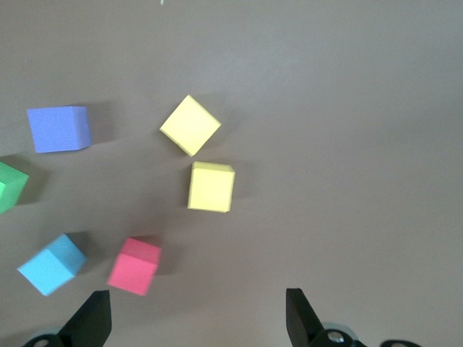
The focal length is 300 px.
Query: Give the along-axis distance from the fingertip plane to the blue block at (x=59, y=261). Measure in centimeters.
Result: 28.5
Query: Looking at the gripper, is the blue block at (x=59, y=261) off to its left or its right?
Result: left
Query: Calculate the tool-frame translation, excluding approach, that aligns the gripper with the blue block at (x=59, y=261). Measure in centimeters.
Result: 23.0 to the left and 9.0 down
